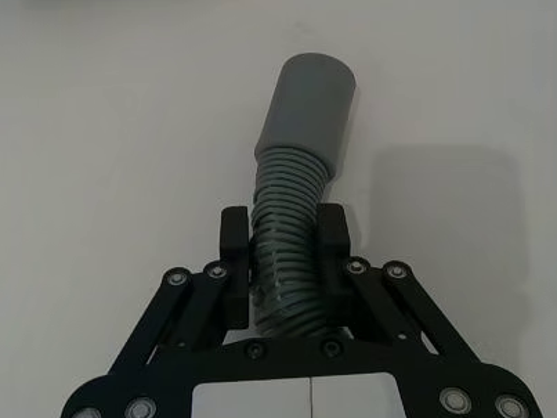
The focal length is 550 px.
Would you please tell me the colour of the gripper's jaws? Black
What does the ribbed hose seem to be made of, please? Flexible plastic
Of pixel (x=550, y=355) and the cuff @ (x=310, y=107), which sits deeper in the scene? That would be the cuff @ (x=310, y=107).
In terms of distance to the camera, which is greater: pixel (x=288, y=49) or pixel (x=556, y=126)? Pixel (x=288, y=49) is further away.
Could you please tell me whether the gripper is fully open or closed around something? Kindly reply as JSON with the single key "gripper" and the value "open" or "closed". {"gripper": "closed"}
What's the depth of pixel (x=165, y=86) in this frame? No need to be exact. Roughly 21 cm.
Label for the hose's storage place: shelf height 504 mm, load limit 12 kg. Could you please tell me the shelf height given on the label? 504 mm
